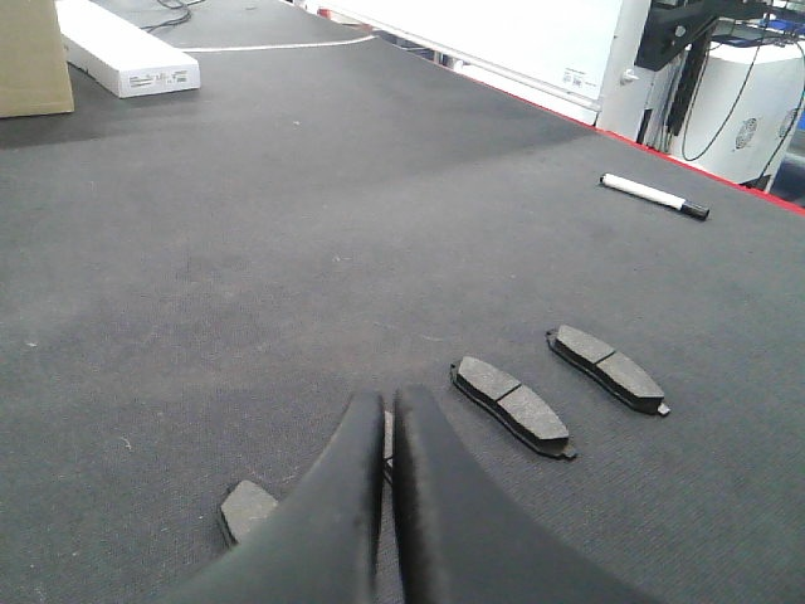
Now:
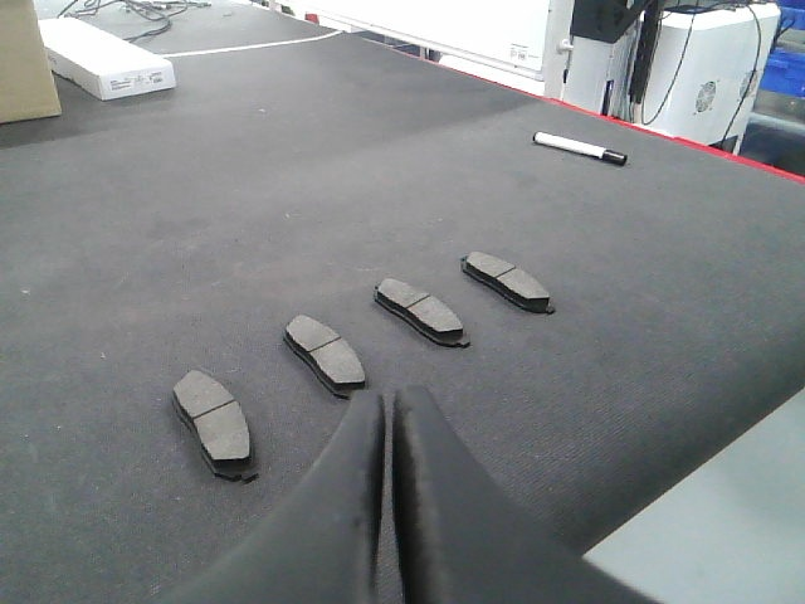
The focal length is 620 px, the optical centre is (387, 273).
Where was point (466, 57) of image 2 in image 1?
[510, 77]
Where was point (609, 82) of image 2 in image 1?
[647, 111]
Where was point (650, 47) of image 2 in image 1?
[695, 78]
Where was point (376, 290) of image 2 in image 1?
[454, 370]
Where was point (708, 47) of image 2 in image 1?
[757, 82]
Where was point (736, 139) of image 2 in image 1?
[769, 178]
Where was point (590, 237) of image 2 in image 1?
[688, 311]
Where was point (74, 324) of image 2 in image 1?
[92, 395]
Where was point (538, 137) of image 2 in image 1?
[607, 179]
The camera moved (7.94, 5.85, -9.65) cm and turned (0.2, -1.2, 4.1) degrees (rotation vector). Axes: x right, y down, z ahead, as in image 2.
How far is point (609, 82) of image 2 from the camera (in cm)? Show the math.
Match in image 1: (647, 111)
Lens distortion: small
With the camera's turn undone = (647, 111) rotated by (-0.2, 1.2, -4.1) degrees = (650, 93)
Parallax in x = 650 - 609 = 41 px
Pixels from centre = 650 - 387 = 263 px
Depth = (focal length * move right - pixels from centre * move ahead) / parallax = (620 * 7.94 - 263 * (-9.65)) / 41 = (4922.8 - (-2537.95)) / 41 = 7460.75 / 41 = 182.0 cm
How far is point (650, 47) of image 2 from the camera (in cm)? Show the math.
Match in image 1: (695, 78)
Lens distortion: small
With the camera's turn undone = (695, 78) rotated by (-0.2, 1.2, -4.1) degrees = (696, 56)
Parallax in x = 696 - 650 = 46 px
Pixels from centre = 696 - 387 = 309 px
Depth = (focal length * move right - pixels from centre * move ahead) / parallax = (620 * 7.94 - 309 * (-9.65)) / 46 = (4922.8 - (-2981.85)) / 46 = 7904.65 / 46 = 171.8 cm
